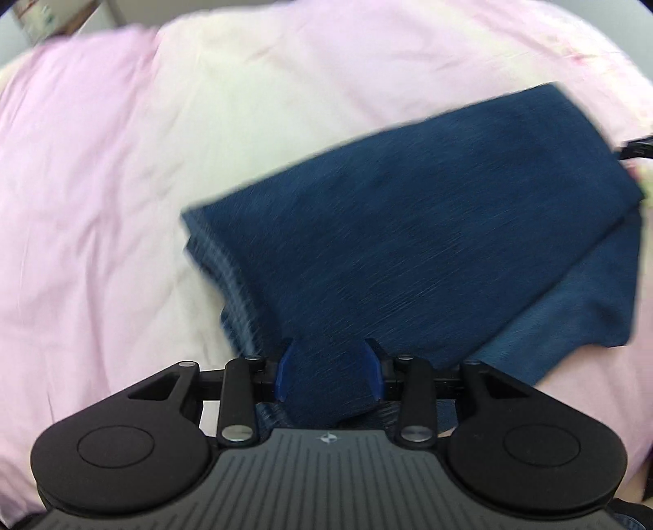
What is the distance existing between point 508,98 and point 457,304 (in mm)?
287

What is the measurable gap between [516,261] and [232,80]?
0.370 meters

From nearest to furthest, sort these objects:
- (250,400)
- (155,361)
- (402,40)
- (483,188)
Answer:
(250,400), (155,361), (483,188), (402,40)

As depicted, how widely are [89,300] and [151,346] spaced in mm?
76

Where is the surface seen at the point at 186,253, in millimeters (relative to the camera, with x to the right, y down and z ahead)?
(-111, -15, 222)

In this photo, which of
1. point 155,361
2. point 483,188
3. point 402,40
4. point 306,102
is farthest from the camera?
point 402,40

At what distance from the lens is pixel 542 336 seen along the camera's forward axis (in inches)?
7.13

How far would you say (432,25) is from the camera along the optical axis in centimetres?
35.8

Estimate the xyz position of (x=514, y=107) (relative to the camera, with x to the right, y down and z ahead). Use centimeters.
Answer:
(22.4, -19.6, 27.4)

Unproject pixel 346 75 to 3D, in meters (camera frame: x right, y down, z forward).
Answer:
(0.022, -0.232, 0.305)

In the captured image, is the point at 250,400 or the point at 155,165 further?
the point at 155,165

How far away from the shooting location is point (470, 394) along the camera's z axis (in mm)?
75

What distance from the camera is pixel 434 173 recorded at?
0.232 m

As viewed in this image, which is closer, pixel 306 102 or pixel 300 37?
pixel 306 102

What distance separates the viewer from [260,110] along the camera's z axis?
287 mm

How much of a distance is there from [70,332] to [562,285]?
0.413m

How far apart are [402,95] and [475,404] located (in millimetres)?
324

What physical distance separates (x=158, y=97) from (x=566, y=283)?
0.503 metres

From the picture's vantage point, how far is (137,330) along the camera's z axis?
0.201 metres

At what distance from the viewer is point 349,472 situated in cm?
4.8

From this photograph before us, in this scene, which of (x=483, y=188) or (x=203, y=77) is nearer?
(x=483, y=188)

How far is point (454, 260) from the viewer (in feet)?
0.665

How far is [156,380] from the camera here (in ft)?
0.258
